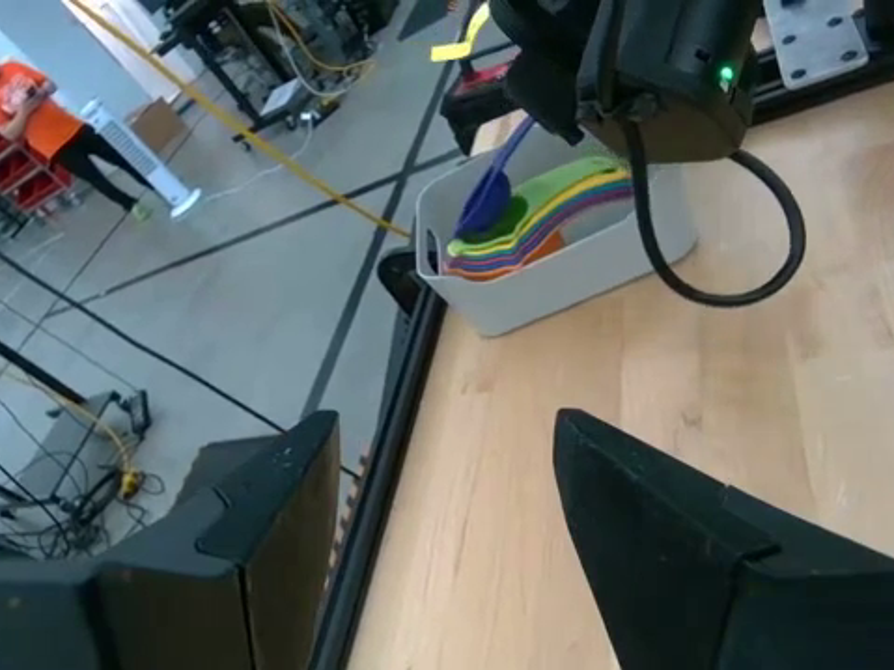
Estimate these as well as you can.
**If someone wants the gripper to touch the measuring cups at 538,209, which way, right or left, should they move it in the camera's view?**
right

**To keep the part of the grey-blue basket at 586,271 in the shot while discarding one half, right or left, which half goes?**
left

